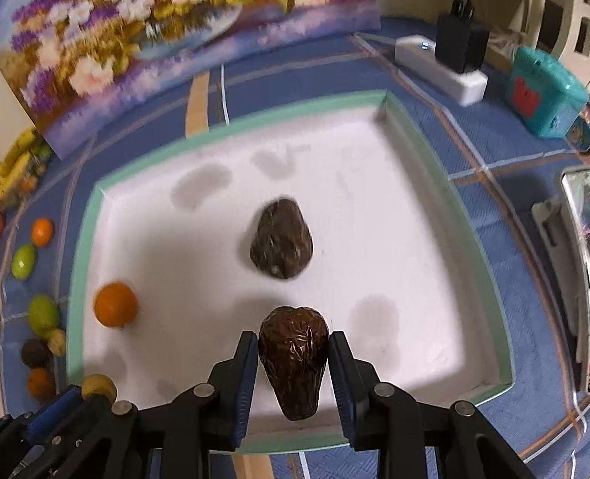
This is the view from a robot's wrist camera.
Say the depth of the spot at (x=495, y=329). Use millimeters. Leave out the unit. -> 115
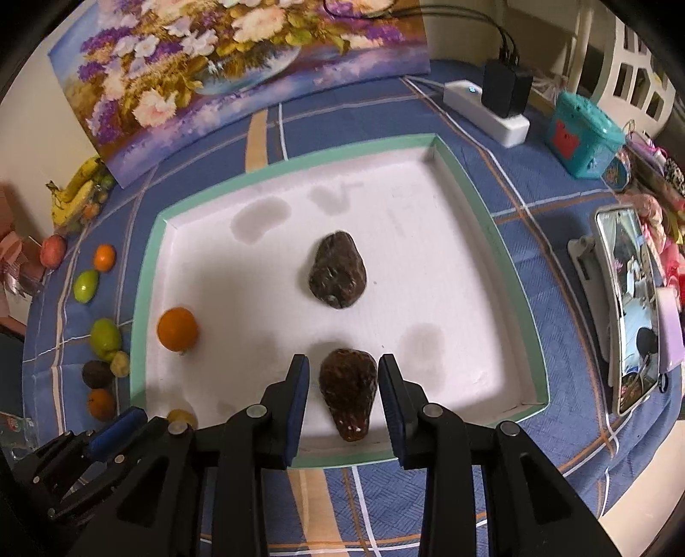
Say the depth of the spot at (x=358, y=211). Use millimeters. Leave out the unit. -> 209
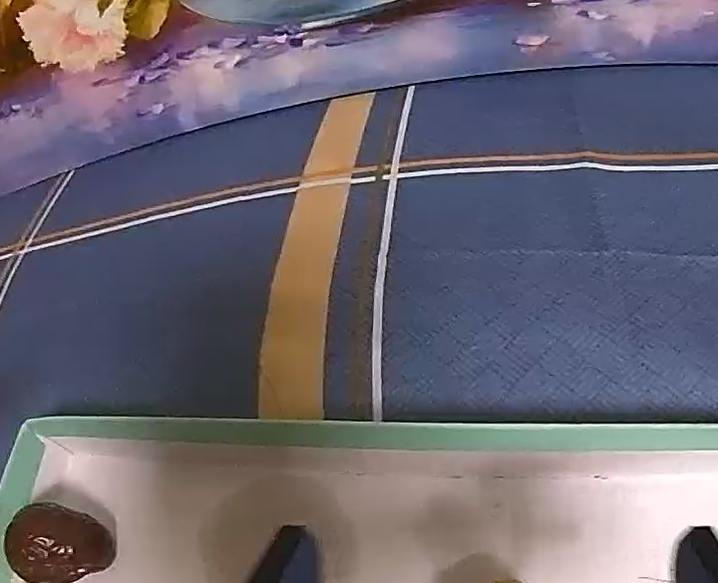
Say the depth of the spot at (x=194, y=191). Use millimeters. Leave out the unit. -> 318
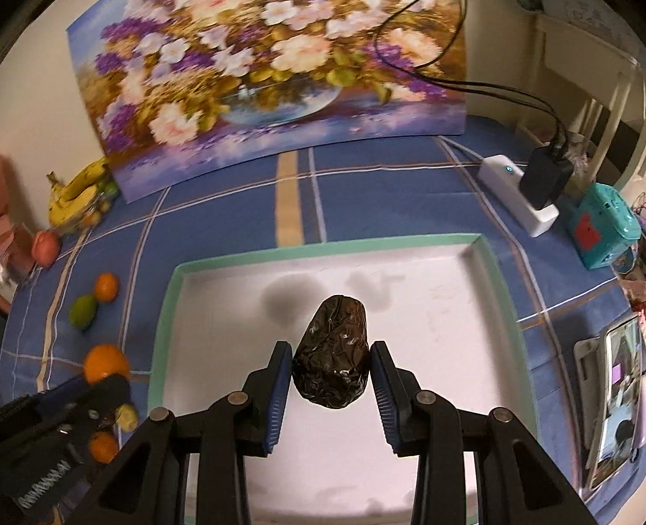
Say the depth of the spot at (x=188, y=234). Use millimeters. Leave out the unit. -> 291
